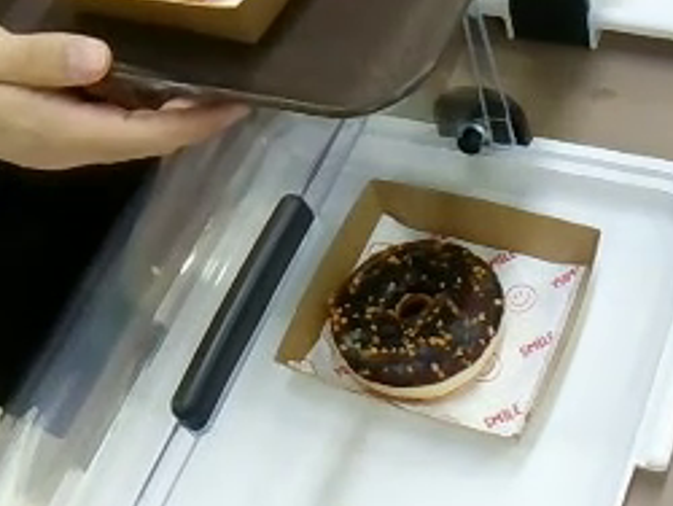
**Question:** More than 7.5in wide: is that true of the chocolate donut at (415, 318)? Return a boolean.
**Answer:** False

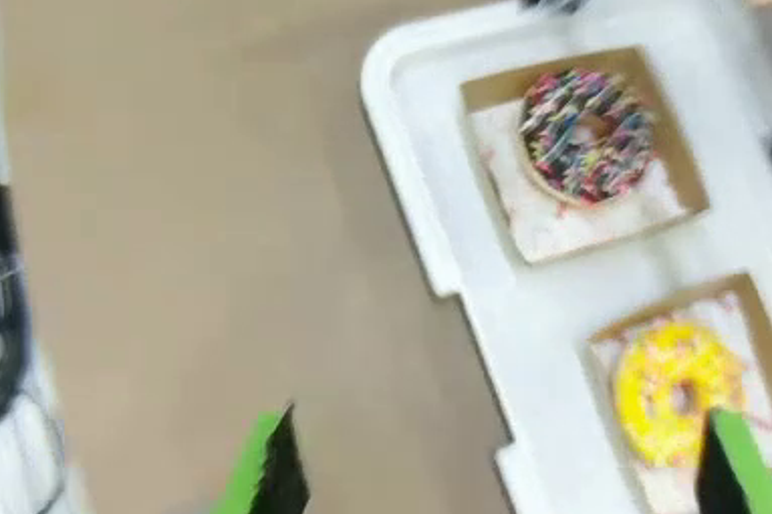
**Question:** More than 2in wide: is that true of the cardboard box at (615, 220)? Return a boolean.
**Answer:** True

